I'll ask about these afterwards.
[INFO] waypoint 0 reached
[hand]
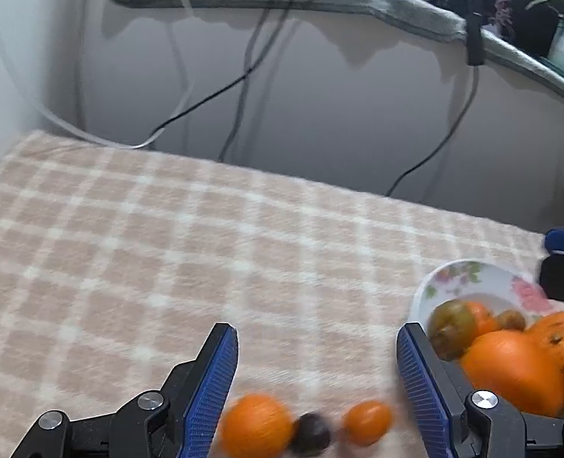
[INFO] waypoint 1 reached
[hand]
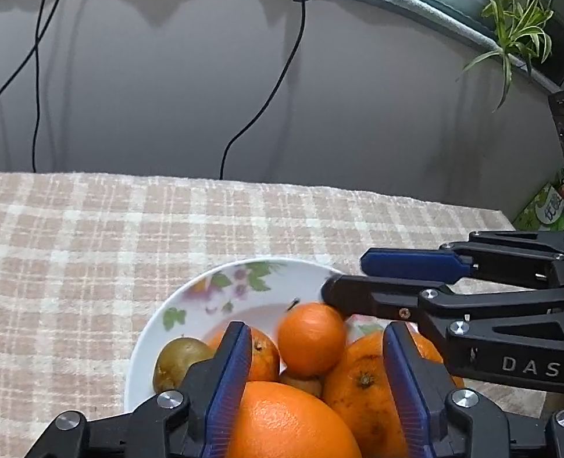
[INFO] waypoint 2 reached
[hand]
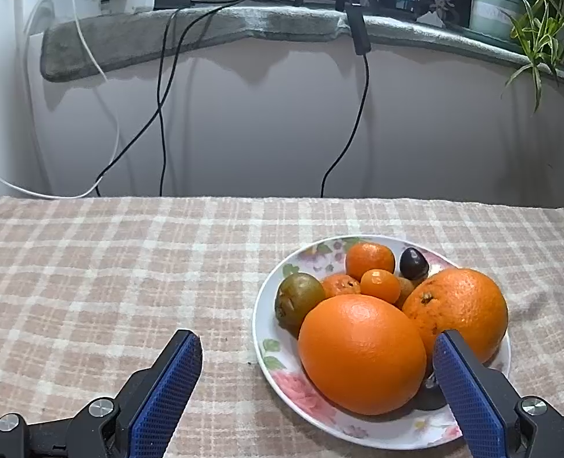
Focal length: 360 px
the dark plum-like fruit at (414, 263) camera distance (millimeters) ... 260
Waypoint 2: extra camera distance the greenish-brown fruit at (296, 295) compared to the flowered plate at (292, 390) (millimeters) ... 33
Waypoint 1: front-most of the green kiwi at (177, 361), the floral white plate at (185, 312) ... green kiwi
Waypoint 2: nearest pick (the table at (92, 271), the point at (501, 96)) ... table at (92, 271)
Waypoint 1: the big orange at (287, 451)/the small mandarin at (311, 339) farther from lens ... small mandarin
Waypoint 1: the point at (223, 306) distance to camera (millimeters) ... 196
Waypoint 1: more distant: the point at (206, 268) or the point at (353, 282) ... point at (206, 268)
